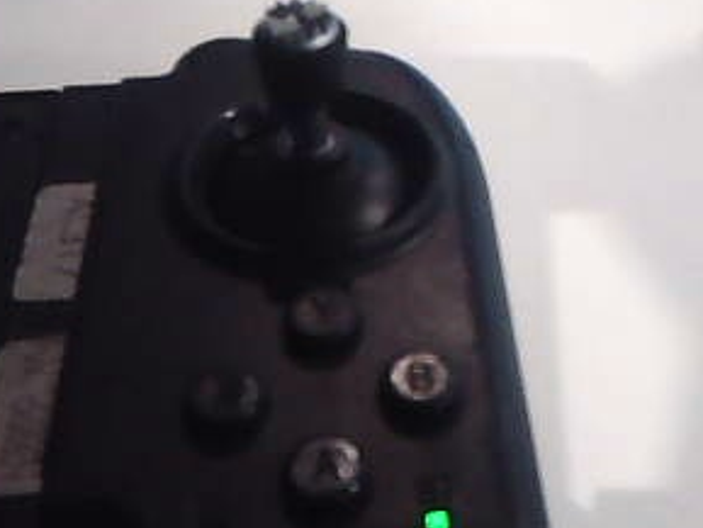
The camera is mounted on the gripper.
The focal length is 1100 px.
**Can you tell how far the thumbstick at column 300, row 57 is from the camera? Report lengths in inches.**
It's about 4.2 inches away.

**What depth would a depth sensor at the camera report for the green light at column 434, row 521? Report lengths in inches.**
3.6 inches from the camera.

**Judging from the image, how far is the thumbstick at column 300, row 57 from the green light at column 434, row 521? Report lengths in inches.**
Somewhere around 1.8 inches.

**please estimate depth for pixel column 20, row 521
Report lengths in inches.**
Approximately 4.3 inches.

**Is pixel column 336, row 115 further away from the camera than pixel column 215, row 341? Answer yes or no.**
yes

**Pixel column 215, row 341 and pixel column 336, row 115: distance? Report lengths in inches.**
roughly 1.3 inches

